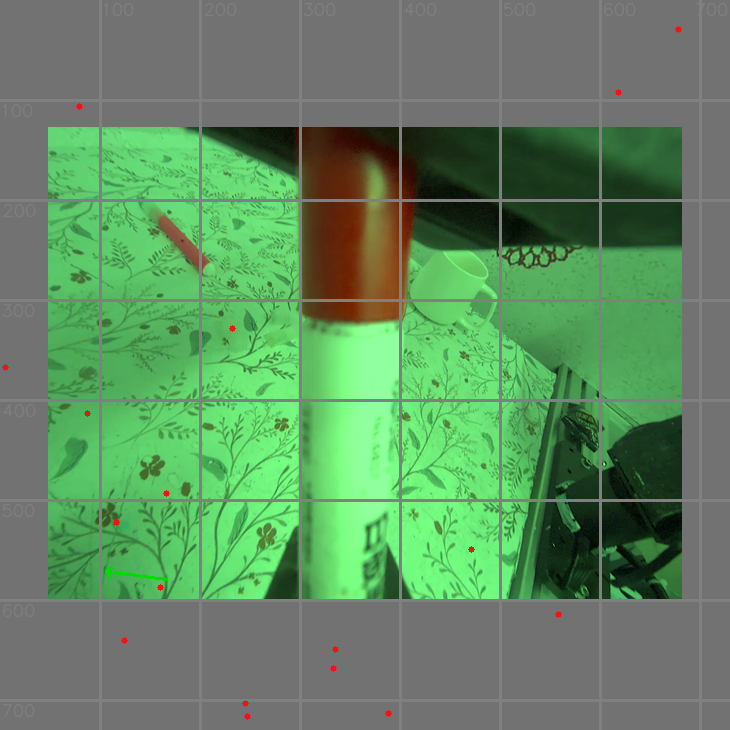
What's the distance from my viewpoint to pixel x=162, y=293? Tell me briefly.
Estimated at 30.6 cm.

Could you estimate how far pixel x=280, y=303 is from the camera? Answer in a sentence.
It's about 37.4 cm away.

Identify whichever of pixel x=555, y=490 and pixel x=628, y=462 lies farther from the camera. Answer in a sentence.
That's pixel x=555, y=490.

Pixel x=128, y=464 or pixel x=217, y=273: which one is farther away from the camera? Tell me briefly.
Farther: pixel x=217, y=273

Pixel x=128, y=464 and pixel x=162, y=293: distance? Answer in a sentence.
The distance is about 17.6 cm.

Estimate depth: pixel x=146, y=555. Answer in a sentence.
I'd estimate 18.3 cm.

